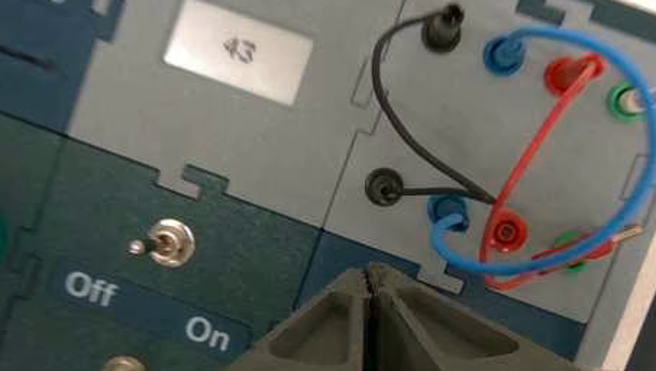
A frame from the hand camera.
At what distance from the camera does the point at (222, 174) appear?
approximately 218mm

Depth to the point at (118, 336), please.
approximately 224mm

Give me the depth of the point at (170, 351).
approximately 223mm

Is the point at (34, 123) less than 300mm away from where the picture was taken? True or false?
true

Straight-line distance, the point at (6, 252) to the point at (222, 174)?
approximately 85mm

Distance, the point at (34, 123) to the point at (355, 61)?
approximately 117mm

